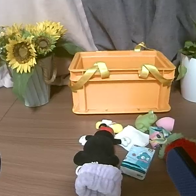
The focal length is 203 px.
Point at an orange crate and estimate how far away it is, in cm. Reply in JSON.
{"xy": [120, 80], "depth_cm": 53.8}
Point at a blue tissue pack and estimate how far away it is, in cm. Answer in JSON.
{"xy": [135, 161], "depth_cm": 37.5}
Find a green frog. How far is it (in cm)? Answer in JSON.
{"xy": [144, 120], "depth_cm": 49.9}
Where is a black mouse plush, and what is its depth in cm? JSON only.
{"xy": [97, 148], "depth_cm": 40.4}
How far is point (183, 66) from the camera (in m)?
0.562
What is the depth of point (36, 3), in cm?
66.5
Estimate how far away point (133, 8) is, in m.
0.641
